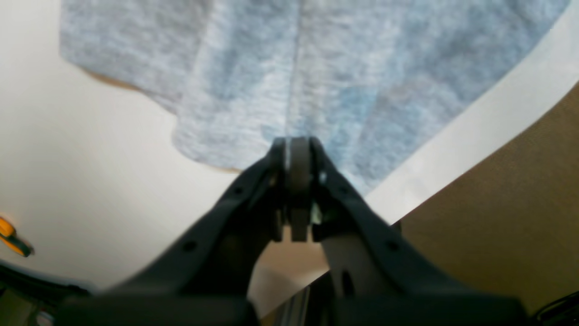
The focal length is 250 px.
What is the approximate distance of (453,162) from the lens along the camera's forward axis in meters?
0.14

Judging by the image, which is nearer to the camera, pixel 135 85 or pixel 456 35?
pixel 456 35

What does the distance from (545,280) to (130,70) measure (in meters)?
1.66

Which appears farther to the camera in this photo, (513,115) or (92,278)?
(92,278)

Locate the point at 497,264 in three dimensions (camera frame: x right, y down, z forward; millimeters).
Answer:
(919, 448, 1099)

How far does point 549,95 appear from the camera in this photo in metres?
0.11

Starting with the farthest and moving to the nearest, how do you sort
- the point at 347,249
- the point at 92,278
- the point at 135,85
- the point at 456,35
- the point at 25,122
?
1. the point at 92,278
2. the point at 25,122
3. the point at 135,85
4. the point at 456,35
5. the point at 347,249

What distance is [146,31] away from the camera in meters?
0.13

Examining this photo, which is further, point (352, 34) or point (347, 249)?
point (352, 34)

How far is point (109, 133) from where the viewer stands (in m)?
0.19

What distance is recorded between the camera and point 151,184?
0.729 feet

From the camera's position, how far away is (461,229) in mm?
1030

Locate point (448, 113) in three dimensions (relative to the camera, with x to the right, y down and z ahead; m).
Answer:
(0.078, -0.026, 0.123)

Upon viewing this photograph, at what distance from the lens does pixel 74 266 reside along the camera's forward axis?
0.40 meters

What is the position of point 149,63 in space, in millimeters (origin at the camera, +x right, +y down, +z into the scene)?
(-84, -59, 141)

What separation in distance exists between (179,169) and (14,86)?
14.1cm

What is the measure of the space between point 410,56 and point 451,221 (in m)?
1.12

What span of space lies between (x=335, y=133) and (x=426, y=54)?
59 millimetres

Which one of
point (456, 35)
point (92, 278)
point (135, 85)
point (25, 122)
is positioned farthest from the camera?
point (92, 278)

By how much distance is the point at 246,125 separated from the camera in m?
0.16

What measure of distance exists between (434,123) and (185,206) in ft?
0.70

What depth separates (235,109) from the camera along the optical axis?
0.15 meters

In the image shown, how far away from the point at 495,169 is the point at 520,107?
94.0cm
